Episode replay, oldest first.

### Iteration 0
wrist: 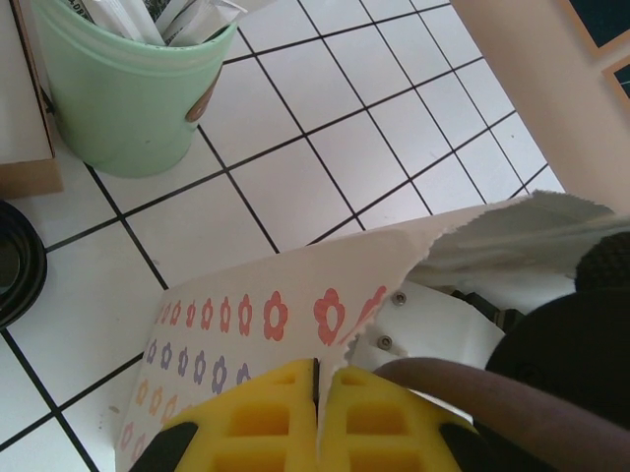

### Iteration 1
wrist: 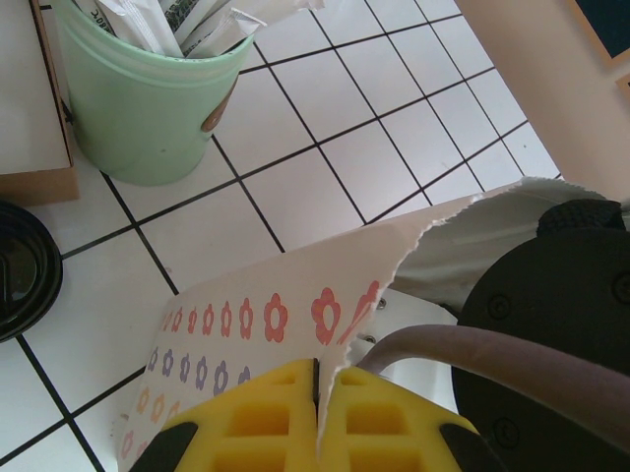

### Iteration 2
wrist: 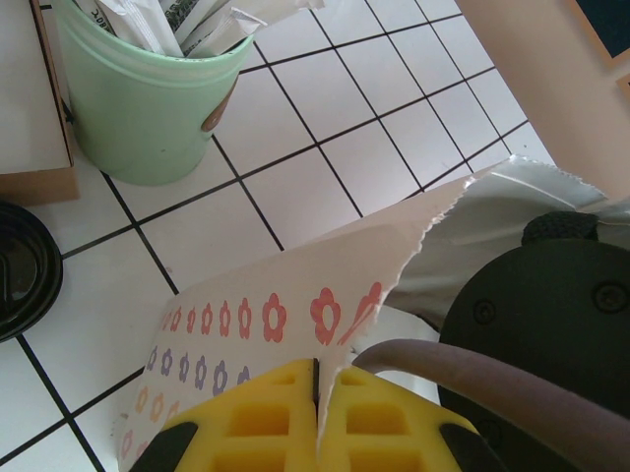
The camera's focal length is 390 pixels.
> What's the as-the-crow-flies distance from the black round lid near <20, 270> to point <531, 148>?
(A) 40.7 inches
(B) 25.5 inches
B
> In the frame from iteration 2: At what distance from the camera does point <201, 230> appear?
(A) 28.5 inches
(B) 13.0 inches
B
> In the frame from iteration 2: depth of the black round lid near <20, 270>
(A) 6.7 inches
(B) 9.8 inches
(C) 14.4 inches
B
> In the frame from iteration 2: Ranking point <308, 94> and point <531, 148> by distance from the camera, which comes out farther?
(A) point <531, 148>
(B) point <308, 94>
A
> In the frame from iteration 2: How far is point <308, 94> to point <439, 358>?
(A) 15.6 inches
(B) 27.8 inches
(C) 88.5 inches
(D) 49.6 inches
A
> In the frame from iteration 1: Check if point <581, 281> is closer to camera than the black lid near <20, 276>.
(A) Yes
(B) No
A
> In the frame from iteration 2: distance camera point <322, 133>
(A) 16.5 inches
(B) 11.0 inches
A
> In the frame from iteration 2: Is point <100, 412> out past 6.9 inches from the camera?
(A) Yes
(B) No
A
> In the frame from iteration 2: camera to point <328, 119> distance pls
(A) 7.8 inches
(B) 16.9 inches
B
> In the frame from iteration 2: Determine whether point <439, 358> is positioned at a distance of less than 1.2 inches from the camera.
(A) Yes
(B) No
B
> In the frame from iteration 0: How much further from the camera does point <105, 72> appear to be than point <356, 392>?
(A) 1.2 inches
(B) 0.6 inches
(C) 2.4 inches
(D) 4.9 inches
D
